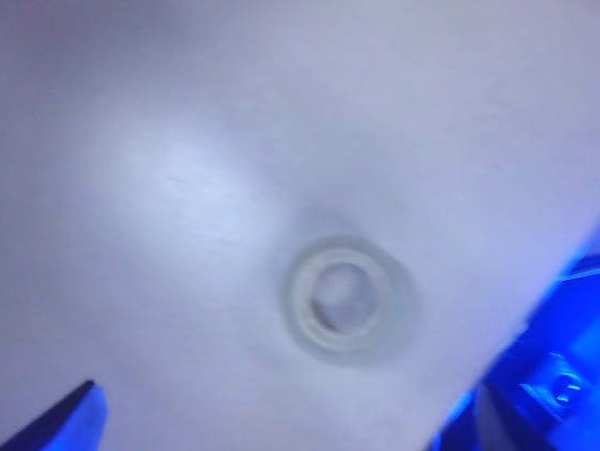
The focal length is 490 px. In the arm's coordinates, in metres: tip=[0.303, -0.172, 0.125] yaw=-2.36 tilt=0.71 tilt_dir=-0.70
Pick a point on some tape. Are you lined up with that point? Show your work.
Tape: at (342, 300)
Going straight down, the gripper lands at: (328, 339)
Error right in the image ≈ 0.005 m
Error up in the image ≈ 0.015 m
Image right, in the arm's axes = (cos(yaw), sin(yaw)) = (cos(-2.36), sin(-2.36)) = (-0.710, -0.704)
Image up, in the arm's axes = (-sin(yaw), cos(yaw)) = (0.704, -0.710)
Move = error right × image right + error up × image up = 0.005 × (-0.710, -0.704) + 0.015 × (0.704, -0.710) = (0.007, -0.014) m
Goal = tip + move = (0.303, -0.172) + (0.007, -0.014) = (0.310, -0.186) m
Distance to move = √(0.007² + (-0.014)²) = 0.016 m
Lined up (within 0.02 m)? 0.016 < 0.02, so yes
